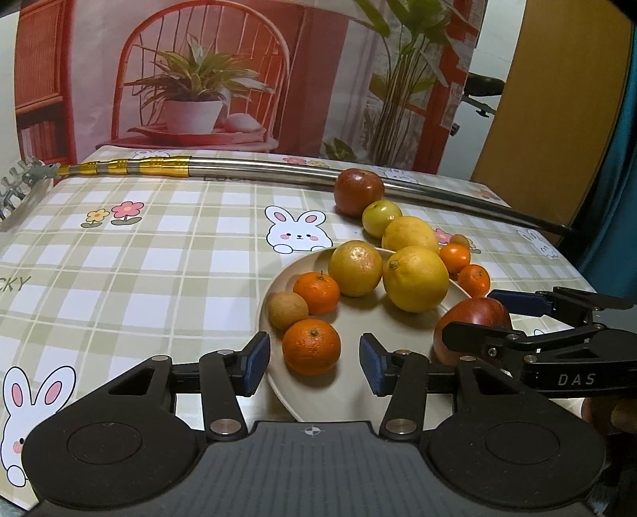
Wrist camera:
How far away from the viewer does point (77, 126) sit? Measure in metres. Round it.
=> Point (77, 126) sits about 0.49 m away.
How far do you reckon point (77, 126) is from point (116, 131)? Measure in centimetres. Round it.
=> I get 11 cm.
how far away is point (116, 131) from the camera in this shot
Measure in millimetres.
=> Its depth is about 550 mm.
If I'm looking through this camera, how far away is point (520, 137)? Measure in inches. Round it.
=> Looks like 22 in.
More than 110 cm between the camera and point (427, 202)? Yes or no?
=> No
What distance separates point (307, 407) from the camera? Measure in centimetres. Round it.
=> It's about 17 cm away.
